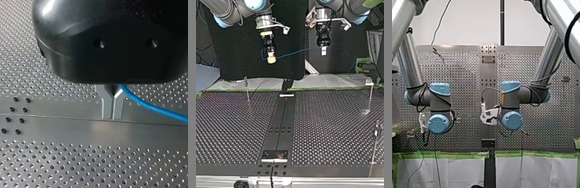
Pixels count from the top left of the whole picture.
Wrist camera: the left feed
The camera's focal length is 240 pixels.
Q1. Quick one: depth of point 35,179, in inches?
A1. 17.5

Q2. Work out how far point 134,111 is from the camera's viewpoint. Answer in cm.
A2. 55.9

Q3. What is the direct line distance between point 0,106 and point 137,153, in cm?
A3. 33.1

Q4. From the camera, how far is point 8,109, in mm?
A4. 556

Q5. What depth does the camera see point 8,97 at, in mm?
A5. 580

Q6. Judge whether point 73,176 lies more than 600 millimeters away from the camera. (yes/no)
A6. no

